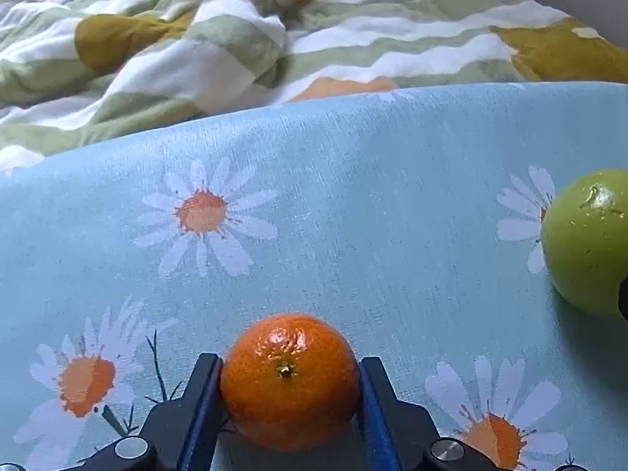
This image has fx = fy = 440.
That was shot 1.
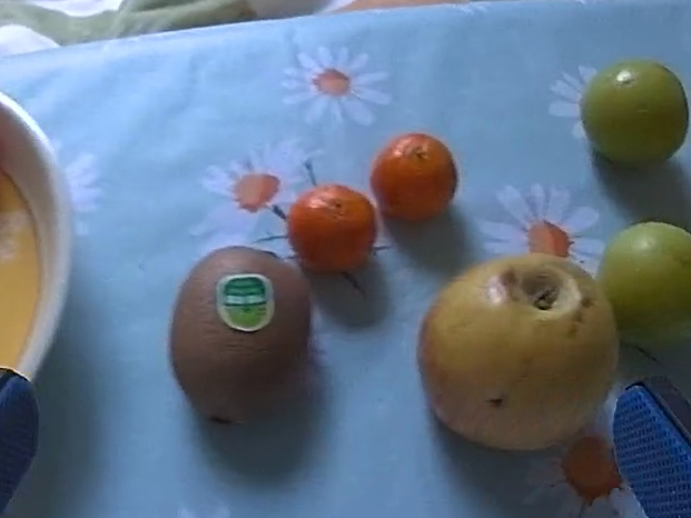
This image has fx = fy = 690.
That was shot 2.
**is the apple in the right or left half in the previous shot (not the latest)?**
right

